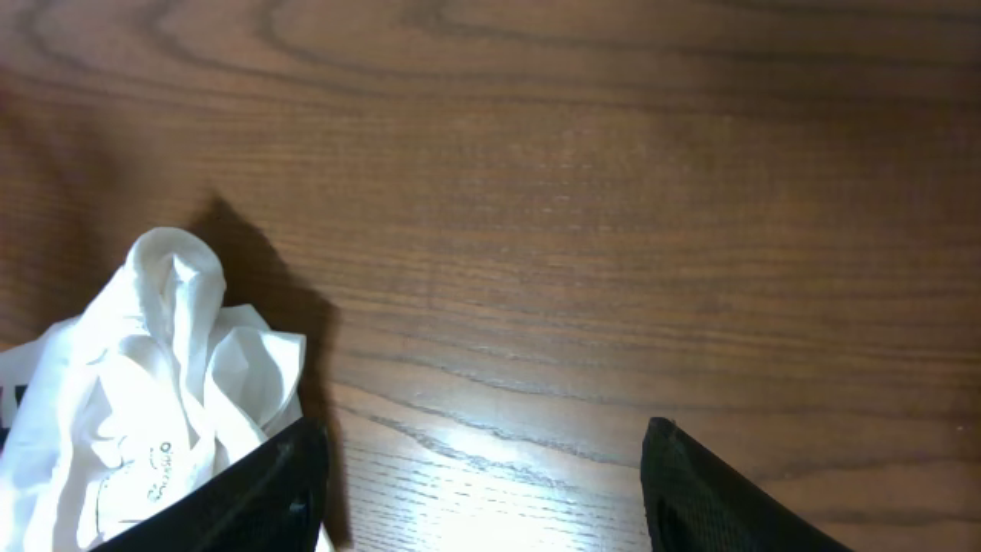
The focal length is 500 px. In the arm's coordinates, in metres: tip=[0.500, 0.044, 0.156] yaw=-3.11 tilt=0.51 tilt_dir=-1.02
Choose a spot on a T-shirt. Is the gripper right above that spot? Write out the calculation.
T-shirt: at (155, 400)
Going straight down, the gripper lands at: (572, 346)
Offset right in the picture ≈ -0.207 m
Offset up in the picture ≈ -0.031 m
Picture right, in the arm's axes = (cos(yaw), sin(yaw)) = (cos(-3.11), sin(-3.11)) = (-1.000, -0.032)
Picture up, in the arm's axes = (-sin(yaw), cos(yaw)) = (0.032, -1.000)
Move = offset right · picture right + offset up · picture up = -0.207 · (-1.000, -0.032) + (-0.031) · (0.032, -1.000) = (0.206, 0.038) m
New position = tip + move = (0.500, 0.044) + (0.206, 0.038) = (0.706, 0.082) m
Length of the move = √(0.206² + 0.038²) = 0.209 m
Lined up (within 0.02 m)? 0.209 ≥ 0.02, so no
